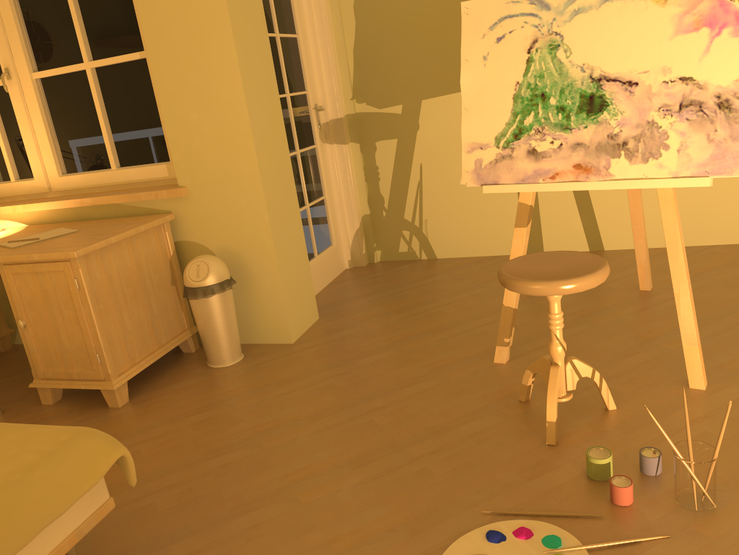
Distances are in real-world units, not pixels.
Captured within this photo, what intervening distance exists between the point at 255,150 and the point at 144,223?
623 millimetres

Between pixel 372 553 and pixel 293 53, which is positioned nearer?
pixel 372 553

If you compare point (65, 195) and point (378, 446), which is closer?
point (378, 446)

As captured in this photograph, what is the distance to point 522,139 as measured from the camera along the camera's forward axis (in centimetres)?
244

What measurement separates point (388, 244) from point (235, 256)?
148 centimetres

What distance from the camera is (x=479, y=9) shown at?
97.8 inches

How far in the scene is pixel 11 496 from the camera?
1465mm

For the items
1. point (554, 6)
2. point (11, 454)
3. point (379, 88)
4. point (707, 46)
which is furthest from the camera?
point (379, 88)

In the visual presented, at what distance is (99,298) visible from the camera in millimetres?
2743

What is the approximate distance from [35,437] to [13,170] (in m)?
2.49

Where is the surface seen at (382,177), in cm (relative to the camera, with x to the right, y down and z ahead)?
(9, -67, 428)

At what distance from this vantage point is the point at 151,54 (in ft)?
9.74

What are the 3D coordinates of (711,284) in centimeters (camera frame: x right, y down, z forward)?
(170, 3, 318)

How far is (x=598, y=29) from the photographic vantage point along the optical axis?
88.3 inches

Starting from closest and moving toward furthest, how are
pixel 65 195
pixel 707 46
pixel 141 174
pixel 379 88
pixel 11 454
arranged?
1. pixel 11 454
2. pixel 707 46
3. pixel 141 174
4. pixel 65 195
5. pixel 379 88

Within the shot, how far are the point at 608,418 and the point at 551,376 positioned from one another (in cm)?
27

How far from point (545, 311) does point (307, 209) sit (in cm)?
158

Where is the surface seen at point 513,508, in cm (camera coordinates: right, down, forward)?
(40, 65, 180)

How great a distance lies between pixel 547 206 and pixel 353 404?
82.7 inches

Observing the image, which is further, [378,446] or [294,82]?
[294,82]

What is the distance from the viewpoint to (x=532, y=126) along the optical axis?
241cm

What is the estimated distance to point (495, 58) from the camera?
247 cm

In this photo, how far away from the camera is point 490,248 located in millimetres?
4195
